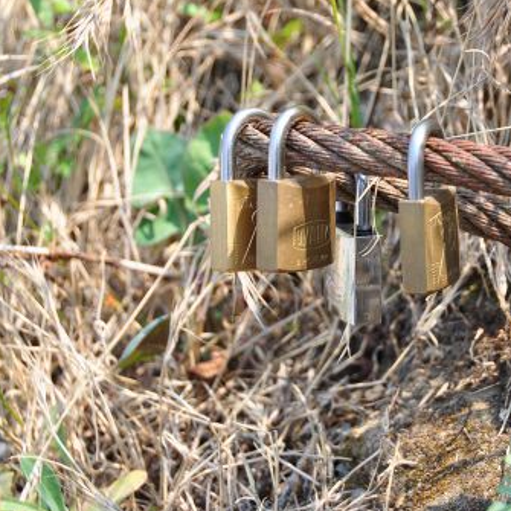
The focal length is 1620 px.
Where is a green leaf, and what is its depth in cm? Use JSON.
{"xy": [202, 159], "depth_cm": 133.0}
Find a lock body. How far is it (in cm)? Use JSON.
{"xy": [429, 241], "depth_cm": 97.5}
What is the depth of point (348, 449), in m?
1.165
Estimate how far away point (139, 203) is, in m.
1.344
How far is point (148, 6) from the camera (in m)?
1.416
